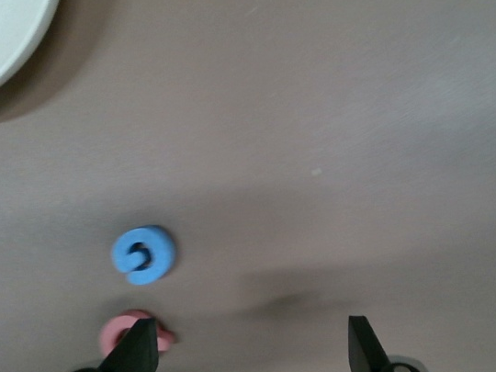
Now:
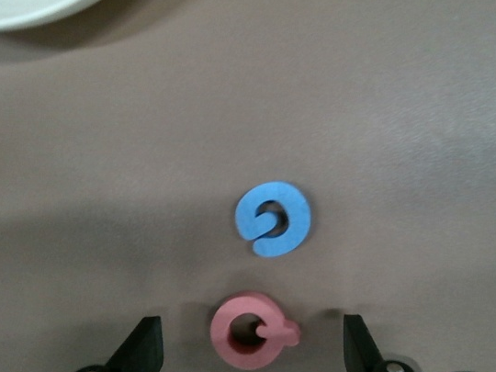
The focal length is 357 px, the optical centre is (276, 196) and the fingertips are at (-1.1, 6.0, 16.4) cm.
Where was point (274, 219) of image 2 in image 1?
[142, 256]
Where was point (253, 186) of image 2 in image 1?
[127, 230]
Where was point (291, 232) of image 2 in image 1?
[156, 266]
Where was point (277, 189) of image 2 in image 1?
[142, 233]
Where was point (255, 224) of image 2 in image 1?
[127, 261]
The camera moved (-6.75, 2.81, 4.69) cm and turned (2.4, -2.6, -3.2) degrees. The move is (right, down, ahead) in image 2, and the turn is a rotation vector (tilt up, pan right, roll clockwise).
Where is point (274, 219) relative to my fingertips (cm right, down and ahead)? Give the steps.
Match in image 1: (142, 256)
Lens distortion: small
Without the rotation = (142, 256) rotated by (-2.4, 2.6, 3.2) degrees = (156, 263)
Shift in x = 156 - 274 = -118 px
Pixels from centre = 156 - 276 = -120 px
Depth = (focal length * move right - pixels from centre * move ahead) / shift = (357 * (-6.75) - (-120) * 4.69) / (-118) = (-2409.75 - (-562.8)) / (-118) = -1846.95 / (-118) = 15.7 cm
Right of the camera = (x - centre x) * depth / focal length = (274 - 276) * 15.7 / 357 = -0.1 cm
Down from the camera = (y - centre y) * depth / focal length = (219 - 196) * 15.7 / 357 = 1.0 cm
From the fingertips = (right, down, depth) - fingertips = (-0.1, 1.0, 15.7) - (-1.1, 6.0, 16.4) = (1.0, -5.0, -0.7) cm
Between the fingers? no
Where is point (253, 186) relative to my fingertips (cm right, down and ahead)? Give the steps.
Match in image 1: (127, 230)
Lens distortion: small
Without the rotation = (127, 230) rotated by (-2.4, 2.6, 3.2) degrees = (143, 237)
Shift in x = 143 - 253 = -110 px
Pixels from centre = 143 - 276 = -133 px
Depth = (focal length * move right - pixels from centre * move ahead) / shift = (357 * (-6.75) - (-133) * 4.69) / (-110) = (-2409.75 - (-623.77)) / (-110) = -1785.98 / (-110) = 16.2 cm
Right of the camera = (x - centre x) * depth / focal length = (253 - 276) * 16.2 / 357 = -1.0 cm
Down from the camera = (y - centre y) * depth / focal length = (186 - 196) * 16.2 / 357 = -0.5 cm
From the fingertips = (right, down, depth) - fingertips = (-1.0, -0.5, 16.2) - (-1.1, 6.0, 16.4) = (0.1, -6.5, -0.2) cm
Between the fingers? no
